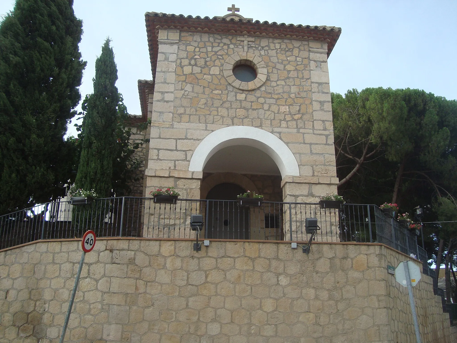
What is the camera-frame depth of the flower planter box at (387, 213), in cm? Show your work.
Edge pixels: (381, 209), (394, 214)
Actual size parallel to the image plane ≈ 34.2 cm
Size in the image = √((394 - 381)² + (214 - 209)²) = 14 px
Focal length ≈ 410 px
Depth = focal length · actual size / size in the image = 410 · 34.2 / 14 = 1001.6 cm
